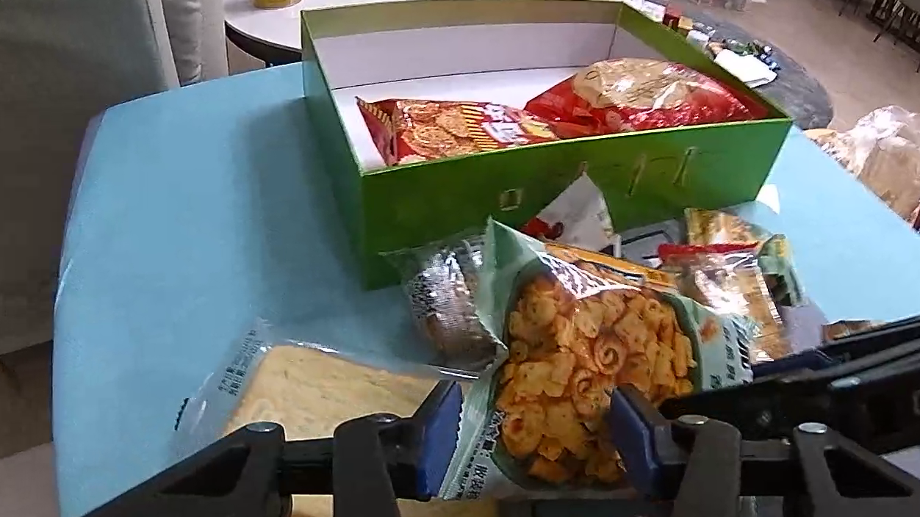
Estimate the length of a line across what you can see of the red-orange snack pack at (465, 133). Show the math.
Actual span ≈ 10.9 cm
Endpoints: (370, 131), (556, 135)
Span in pixels = √((556 − 370)² + (135 − 131)²) = 186 px
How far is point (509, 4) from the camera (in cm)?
39.5
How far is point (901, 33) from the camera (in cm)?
353.7
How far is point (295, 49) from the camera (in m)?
0.640
